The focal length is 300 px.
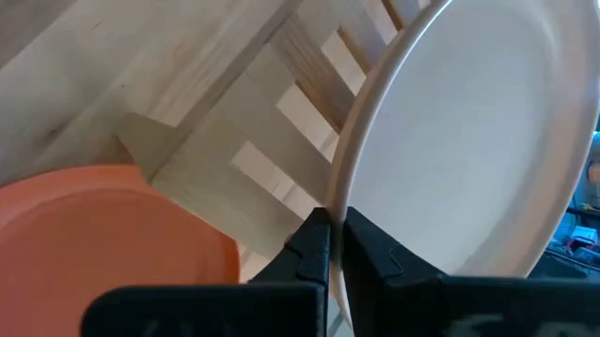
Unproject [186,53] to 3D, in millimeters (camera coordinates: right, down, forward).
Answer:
(-94, -90, 237)

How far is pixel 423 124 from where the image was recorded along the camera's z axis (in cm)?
13.0

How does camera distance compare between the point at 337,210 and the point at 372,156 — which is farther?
the point at 372,156

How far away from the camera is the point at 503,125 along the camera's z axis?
0.535 ft

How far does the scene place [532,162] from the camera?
18.7 centimetres

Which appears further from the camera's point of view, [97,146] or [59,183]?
[97,146]

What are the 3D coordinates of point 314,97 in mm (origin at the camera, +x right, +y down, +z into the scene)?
(3, -26, 111)

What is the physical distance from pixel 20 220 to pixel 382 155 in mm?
222

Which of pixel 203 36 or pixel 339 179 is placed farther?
pixel 203 36

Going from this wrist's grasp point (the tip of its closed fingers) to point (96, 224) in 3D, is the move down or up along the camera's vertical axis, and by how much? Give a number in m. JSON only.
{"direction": "down", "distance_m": 0.021}

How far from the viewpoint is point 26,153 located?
194 millimetres

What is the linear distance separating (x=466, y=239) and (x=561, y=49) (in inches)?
4.51

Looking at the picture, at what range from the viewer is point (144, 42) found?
22.0 cm

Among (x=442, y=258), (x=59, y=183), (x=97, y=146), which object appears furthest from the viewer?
(x=97, y=146)

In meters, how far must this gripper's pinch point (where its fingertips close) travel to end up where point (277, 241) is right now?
0.023

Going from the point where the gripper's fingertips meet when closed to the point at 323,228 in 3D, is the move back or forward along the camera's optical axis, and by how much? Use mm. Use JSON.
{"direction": "back", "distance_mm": 24}

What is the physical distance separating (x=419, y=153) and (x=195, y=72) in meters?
0.190

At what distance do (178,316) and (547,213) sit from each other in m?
0.227

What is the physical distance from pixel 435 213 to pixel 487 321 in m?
0.127

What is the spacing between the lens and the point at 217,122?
9.2cm

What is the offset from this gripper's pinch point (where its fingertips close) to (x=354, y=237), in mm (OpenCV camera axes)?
(3, 0, -29)

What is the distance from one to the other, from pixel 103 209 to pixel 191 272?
90mm

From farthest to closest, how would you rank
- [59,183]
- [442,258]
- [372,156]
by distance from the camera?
[59,183] > [442,258] > [372,156]

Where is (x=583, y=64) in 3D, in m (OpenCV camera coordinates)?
(0.155, -0.059, 0.168)

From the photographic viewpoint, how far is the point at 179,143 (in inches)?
3.52

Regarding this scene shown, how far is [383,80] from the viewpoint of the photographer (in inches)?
3.77

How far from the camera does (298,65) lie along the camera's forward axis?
0.341 feet
